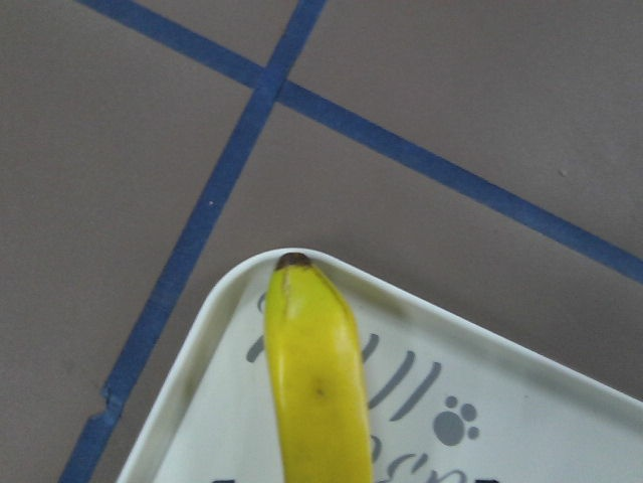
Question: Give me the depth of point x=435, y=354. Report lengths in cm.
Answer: 18.6

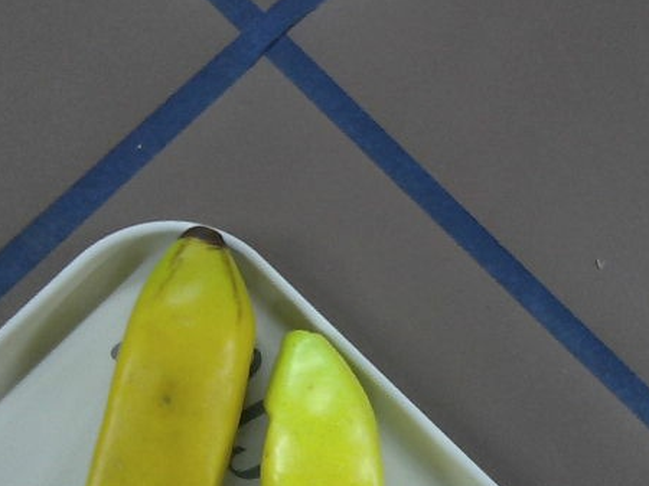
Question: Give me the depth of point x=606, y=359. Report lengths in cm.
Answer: 20.6

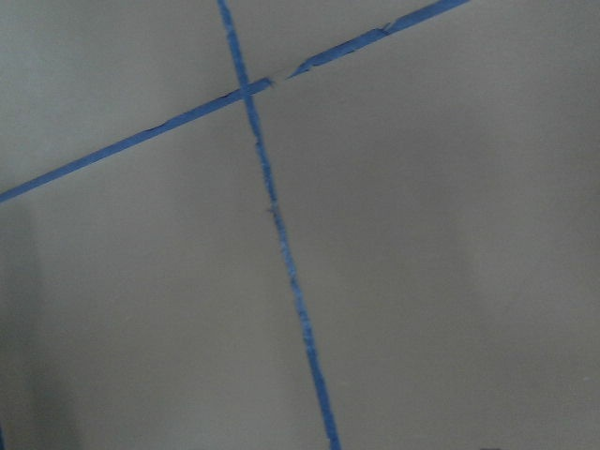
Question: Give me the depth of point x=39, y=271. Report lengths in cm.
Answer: 47.3

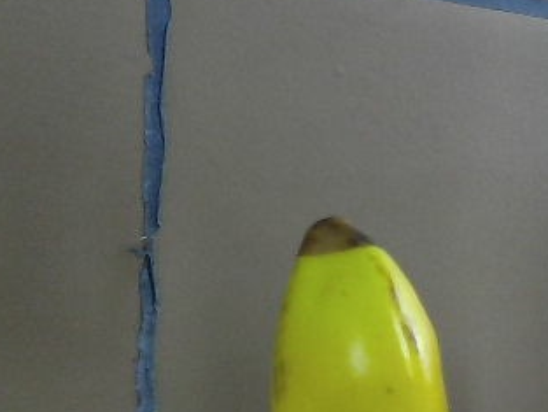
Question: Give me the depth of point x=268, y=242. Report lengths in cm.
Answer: 31.7

